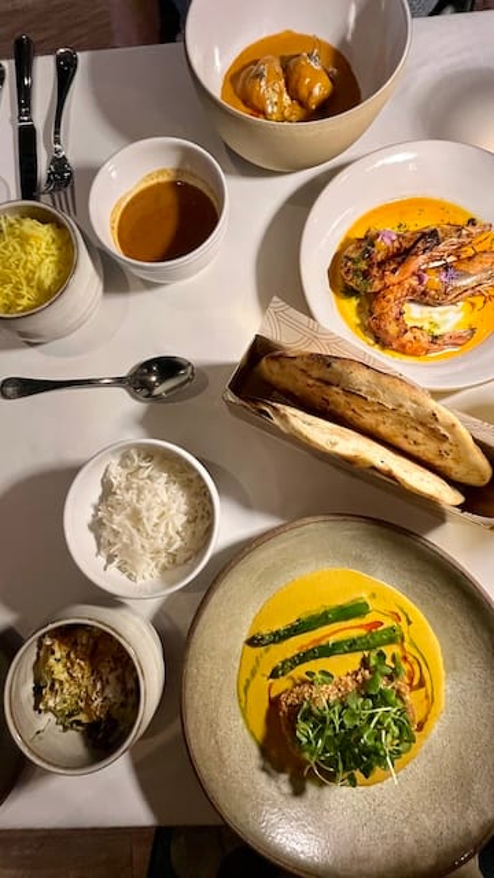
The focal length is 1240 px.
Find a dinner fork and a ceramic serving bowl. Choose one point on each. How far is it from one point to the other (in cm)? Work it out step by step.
Dinner fork: pixel (59, 158), depth ≈ 111.8 cm
Ceramic serving bowl: pixel (158, 516), depth ≈ 97.0 cm
Gap across the image ≈ 32.9 cm
Depth gap = 111.8 - 97.0 = 14.8 cm
Total distance = √(gap across the image² + depth gap²) = √(32.9² + 14.8²) = 36.1 cm
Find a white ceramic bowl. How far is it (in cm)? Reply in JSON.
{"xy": [87, 534], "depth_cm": 98.6}
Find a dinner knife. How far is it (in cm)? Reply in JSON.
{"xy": [25, 117], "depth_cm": 113.3}
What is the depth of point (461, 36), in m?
1.118
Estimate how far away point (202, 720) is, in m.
0.947
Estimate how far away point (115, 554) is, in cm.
97.2
